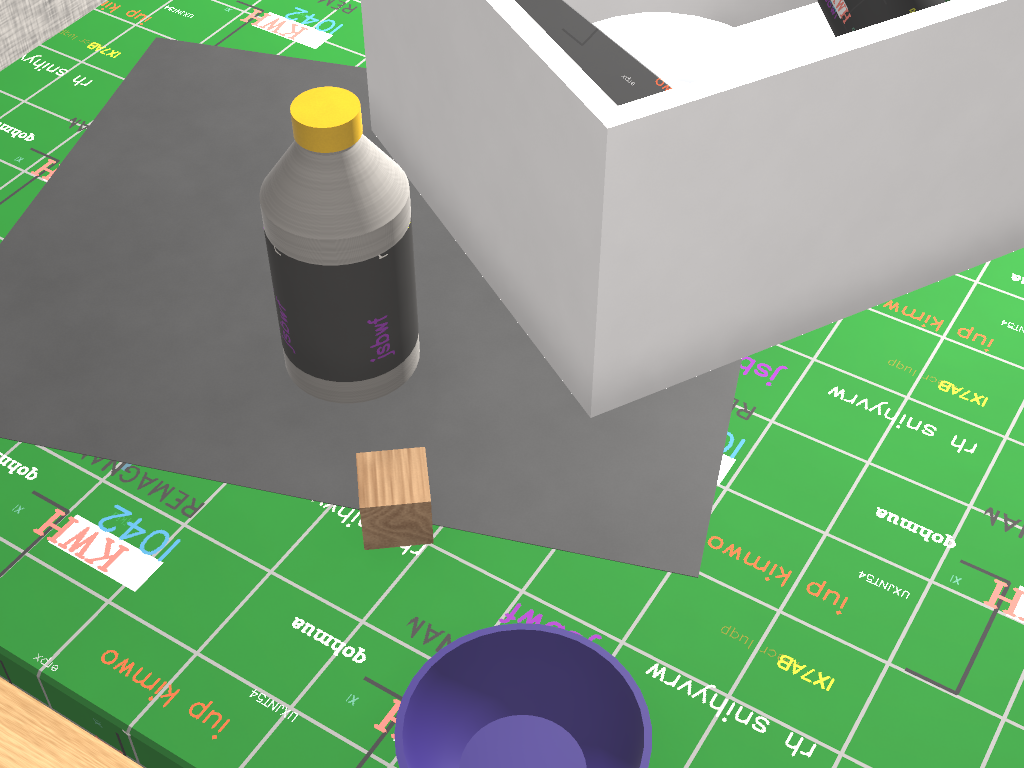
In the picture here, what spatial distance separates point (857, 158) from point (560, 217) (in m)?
0.140

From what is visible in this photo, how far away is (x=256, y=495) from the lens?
668 mm

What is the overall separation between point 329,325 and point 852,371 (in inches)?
10.21

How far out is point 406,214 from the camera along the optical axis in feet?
2.147

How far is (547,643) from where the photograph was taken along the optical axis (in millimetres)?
579

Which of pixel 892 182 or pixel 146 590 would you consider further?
pixel 892 182

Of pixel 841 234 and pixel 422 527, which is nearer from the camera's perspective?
pixel 422 527

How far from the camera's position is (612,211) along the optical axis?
612 millimetres

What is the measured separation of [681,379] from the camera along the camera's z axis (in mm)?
716

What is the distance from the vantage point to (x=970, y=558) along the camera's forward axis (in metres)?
0.644

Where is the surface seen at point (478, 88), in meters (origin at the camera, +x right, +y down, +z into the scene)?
(-0.016, -0.139, 0.687)

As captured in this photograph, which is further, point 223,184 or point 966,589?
point 223,184

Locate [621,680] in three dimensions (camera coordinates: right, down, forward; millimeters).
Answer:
(42, 115, 563)

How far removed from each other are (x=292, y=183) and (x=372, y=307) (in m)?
0.070

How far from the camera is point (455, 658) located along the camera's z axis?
0.573 metres

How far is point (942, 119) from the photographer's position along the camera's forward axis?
2.228 feet

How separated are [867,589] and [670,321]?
0.151 m

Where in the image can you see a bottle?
[341,254]
